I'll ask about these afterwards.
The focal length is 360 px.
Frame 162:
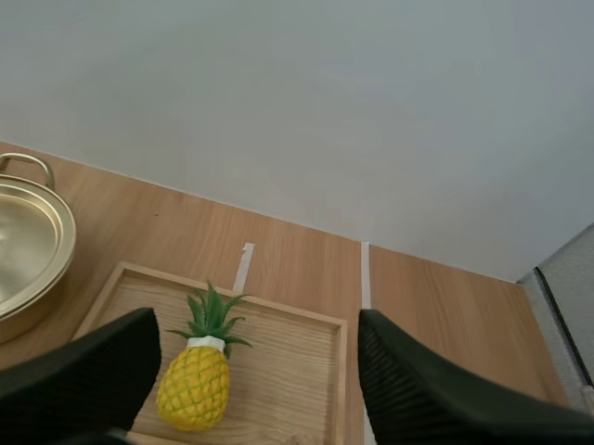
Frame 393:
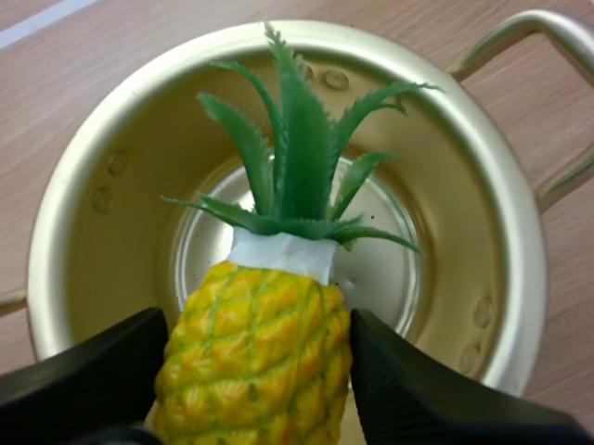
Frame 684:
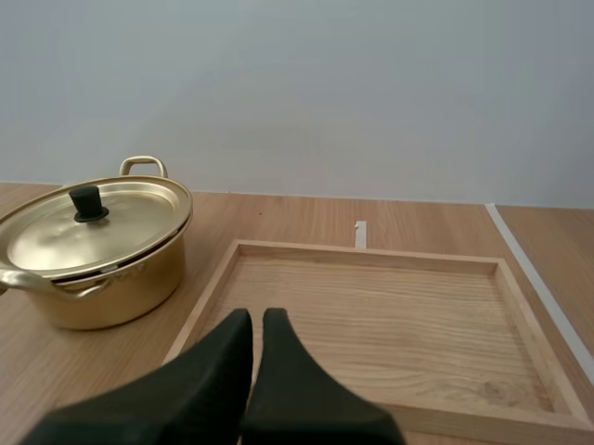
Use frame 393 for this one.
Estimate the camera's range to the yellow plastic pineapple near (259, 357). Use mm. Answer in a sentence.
The distance between the lens and the yellow plastic pineapple near (259, 357) is 80 mm.
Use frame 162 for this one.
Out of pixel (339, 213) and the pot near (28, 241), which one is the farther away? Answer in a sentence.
When pixel (339, 213) and the pot near (28, 241) are compared by camera distance, the farther is pixel (339, 213).
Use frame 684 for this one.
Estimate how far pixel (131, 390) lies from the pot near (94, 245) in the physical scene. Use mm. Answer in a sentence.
From the pot near (94, 245) to pixel (131, 390) it is 259 mm.
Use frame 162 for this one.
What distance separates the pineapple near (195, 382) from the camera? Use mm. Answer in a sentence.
From where the picture was taken, the pineapple near (195, 382) is about 287 mm away.
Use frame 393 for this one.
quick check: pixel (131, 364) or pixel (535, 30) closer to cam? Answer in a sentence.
Depth-wise, of pixel (131, 364) and pixel (535, 30), the nearer is pixel (131, 364).
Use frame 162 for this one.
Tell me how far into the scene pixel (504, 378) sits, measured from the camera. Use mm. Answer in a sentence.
Along the camera's viewing axis, pixel (504, 378) is 446 mm out.
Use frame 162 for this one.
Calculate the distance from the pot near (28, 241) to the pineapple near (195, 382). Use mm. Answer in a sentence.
Measured in 3D, the distance from the pot near (28, 241) to the pineapple near (195, 382) is 199 mm.
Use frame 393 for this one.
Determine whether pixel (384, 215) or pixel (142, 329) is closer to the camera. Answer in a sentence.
Of pixel (142, 329) and pixel (384, 215), the one nearer the lens is pixel (142, 329).
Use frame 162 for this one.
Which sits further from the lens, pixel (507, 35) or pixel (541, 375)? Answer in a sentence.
Between pixel (507, 35) and pixel (541, 375), the one that lies farther from the camera is pixel (541, 375).
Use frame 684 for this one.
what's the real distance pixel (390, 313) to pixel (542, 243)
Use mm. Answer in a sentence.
Between pixel (390, 313) and pixel (542, 243), the distance is 216 mm.
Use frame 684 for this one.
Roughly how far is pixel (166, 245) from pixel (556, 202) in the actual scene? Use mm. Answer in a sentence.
The distance separating pixel (166, 245) and pixel (556, 202) is roughly 462 mm.
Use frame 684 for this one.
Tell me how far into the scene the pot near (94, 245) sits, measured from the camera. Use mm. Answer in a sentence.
The scene depth at the pot near (94, 245) is 282 mm.
